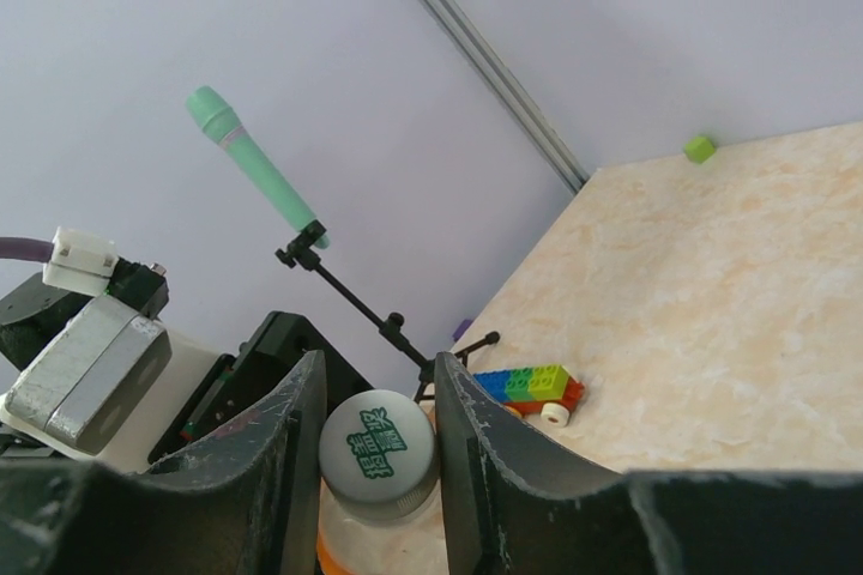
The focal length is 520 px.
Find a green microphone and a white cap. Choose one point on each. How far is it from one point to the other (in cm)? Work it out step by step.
Green microphone: pixel (212, 113), depth ~ 59.1 cm
White cap: pixel (378, 442), depth ~ 12.1 cm
Offset across the image ~ 31.7 cm
Depth offset = 59.1 - 12.1 = 47.0 cm
Straight-line distance = sqrt(offset across the image**2 + depth offset**2) = sqrt(31.7**2 + 47.0**2) = 56.7 cm
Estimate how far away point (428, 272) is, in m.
0.869
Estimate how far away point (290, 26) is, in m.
0.756
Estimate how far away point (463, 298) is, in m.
0.897
